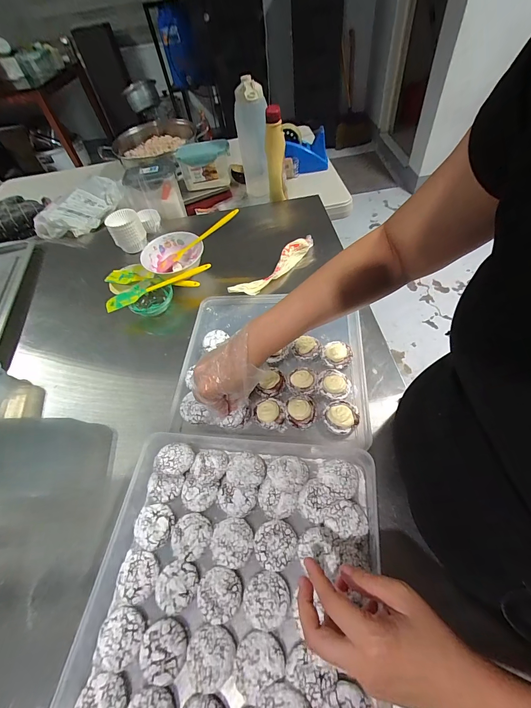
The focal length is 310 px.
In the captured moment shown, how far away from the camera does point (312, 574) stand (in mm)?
264

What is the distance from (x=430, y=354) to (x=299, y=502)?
4.049ft

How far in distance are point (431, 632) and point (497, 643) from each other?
179 mm

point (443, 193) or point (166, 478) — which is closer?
point (443, 193)

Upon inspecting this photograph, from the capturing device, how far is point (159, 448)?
42.7 cm

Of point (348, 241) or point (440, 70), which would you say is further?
point (348, 241)

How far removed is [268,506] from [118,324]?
44.6cm

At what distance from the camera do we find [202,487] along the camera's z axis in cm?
39.6

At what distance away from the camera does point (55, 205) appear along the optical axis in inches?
33.32

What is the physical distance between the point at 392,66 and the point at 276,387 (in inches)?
95.68

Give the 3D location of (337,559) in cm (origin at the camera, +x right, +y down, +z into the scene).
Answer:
(7.6, 21.8, 32.9)

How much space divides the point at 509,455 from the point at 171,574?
1.271 feet

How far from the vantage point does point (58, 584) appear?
372mm

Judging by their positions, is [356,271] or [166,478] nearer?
[356,271]

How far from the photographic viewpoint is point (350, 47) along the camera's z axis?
6.802 feet

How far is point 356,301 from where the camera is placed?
1.176 ft

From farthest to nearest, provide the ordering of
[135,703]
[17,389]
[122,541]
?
[17,389], [122,541], [135,703]

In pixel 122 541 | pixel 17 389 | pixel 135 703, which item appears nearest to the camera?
pixel 135 703

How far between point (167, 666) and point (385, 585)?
0.759 feet

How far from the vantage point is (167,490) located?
0.403m

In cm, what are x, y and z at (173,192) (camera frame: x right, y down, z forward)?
(-23.7, -41.9, 80.4)

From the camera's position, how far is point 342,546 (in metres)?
0.339

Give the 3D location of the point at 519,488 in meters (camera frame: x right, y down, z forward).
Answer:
(0.256, 0.136, 0.313)
